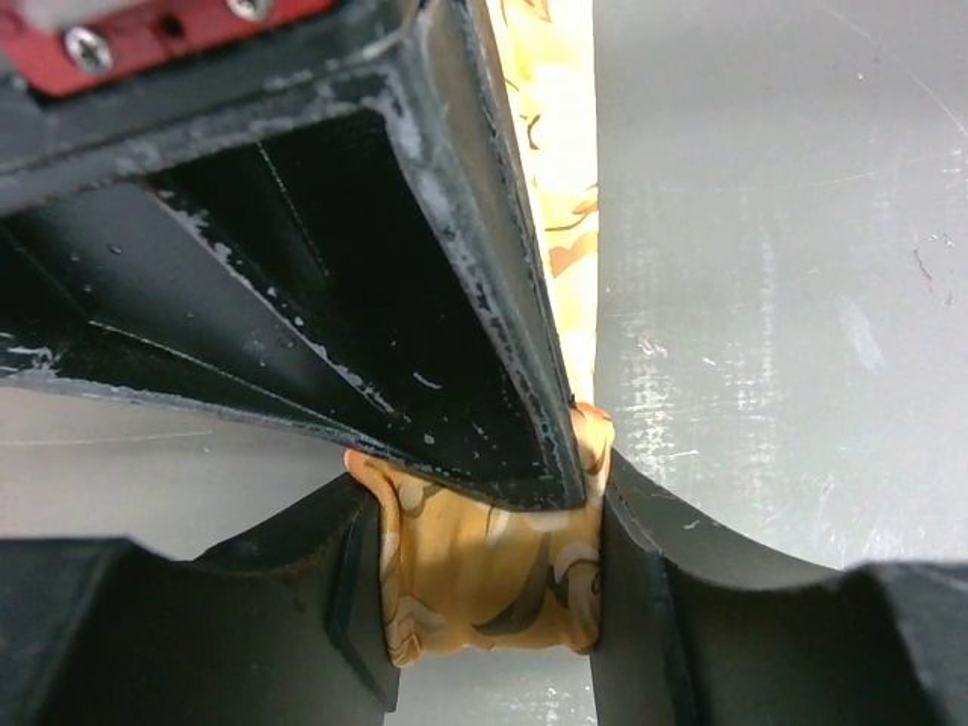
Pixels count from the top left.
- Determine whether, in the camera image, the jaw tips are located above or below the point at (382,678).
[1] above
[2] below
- [1] above
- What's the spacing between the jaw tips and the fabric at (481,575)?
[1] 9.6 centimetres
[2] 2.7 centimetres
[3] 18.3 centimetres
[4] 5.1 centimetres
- [4] 5.1 centimetres
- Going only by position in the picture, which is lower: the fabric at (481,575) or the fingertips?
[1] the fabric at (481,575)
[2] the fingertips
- [1] the fabric at (481,575)
